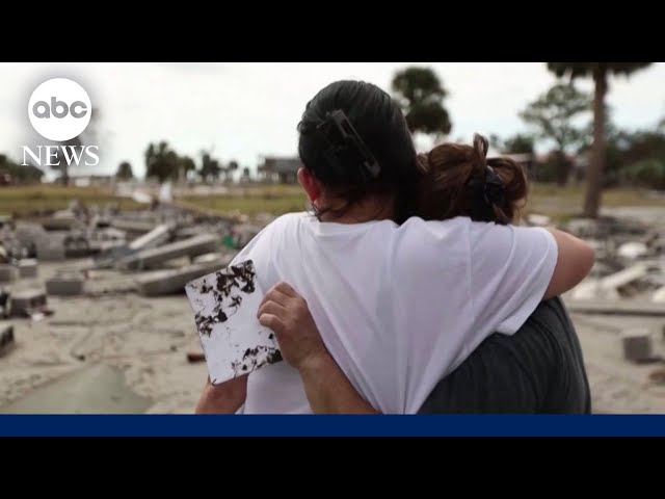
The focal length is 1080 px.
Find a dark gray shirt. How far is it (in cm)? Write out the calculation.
Location: (520, 371)
Endpoints: (420, 411), (580, 350)
Span in the image = √((580 - 420)² + (411 - 350)²) = 171 px
Real span ≈ 29.0 cm
Depth = focal length · real span / span in the image = 1080 · 29.0 / 171 = 183.2 cm
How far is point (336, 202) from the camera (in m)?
1.898
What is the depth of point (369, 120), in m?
1.819
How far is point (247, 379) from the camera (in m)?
1.955
